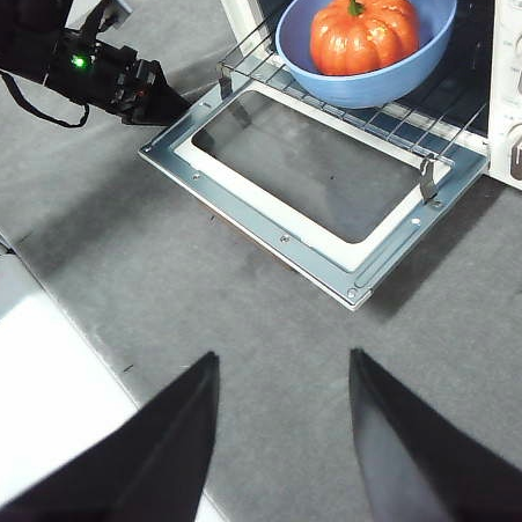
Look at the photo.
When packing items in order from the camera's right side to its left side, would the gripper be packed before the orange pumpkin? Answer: no
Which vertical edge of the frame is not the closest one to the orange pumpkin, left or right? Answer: left
